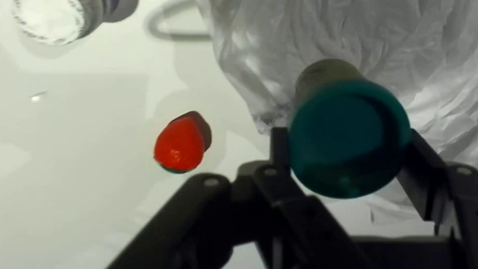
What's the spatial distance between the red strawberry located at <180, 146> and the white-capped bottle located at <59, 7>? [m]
0.148 metres

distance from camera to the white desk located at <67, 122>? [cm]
35.1 centimetres

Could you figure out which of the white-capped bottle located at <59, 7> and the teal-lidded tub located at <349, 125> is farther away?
The white-capped bottle

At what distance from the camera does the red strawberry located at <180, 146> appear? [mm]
330 millimetres

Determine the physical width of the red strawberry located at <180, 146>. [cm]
5.8 centimetres

